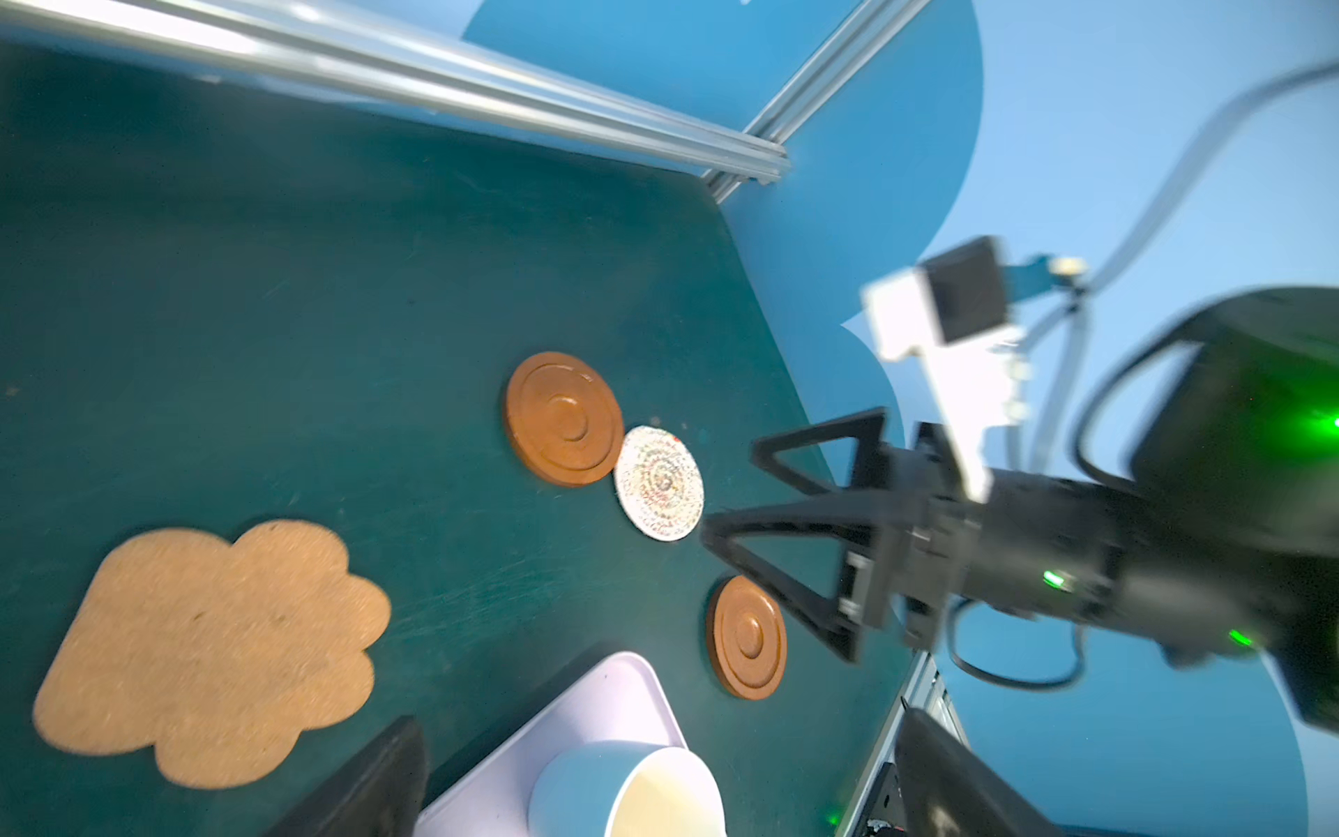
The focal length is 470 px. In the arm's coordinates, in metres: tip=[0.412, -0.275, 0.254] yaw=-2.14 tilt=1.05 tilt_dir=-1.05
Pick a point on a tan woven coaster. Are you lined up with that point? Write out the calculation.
Tan woven coaster: pixel (211, 658)
Spot straight below the gripper: (390, 704)
Gap right in the picture: about -0.082 m
Gap up in the picture: about 0.021 m
Picture right, in the arm's axes = (cos(yaw), sin(yaw)) = (cos(-2.14), sin(-2.14)) = (-0.539, -0.842)
Picture up, in the arm's axes = (-sin(yaw), cos(yaw)) = (0.842, -0.539)
Move = gap right * picture right + gap up * picture up = -0.082 * (-0.539, -0.842) + 0.021 * (0.842, -0.539) = (0.062, 0.058) m
Goal = tip + move = (0.412, -0.275) + (0.062, 0.058) = (0.474, -0.217) m
Distance to move = sqrt(0.062^2 + 0.058^2) = 0.085 m
Lined up (within 0.02 m)? 0.085 >= 0.02, so no
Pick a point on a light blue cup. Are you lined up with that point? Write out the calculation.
Light blue cup: pixel (616, 789)
Spot straight below the gripper: (390, 704)
Gap right in the picture: about 0.091 m
Gap up in the picture: about -0.037 m
Picture right, in the arm's axes = (cos(yaw), sin(yaw)) = (cos(-2.14), sin(-2.14)) = (-0.539, -0.842)
Picture up, in the arm's axes = (-sin(yaw), cos(yaw)) = (0.842, -0.539)
Move = gap right * picture right + gap up * picture up = 0.091 * (-0.539, -0.842) + (-0.037) * (0.842, -0.539) = (-0.080, -0.057) m
Goal = tip + move = (0.412, -0.275) + (-0.080, -0.057) = (0.332, -0.332) m
Distance to move = sqrt((-0.080)^2 + (-0.057)^2) = 0.098 m
Lined up (within 0.02 m)? 0.098 >= 0.02, so no
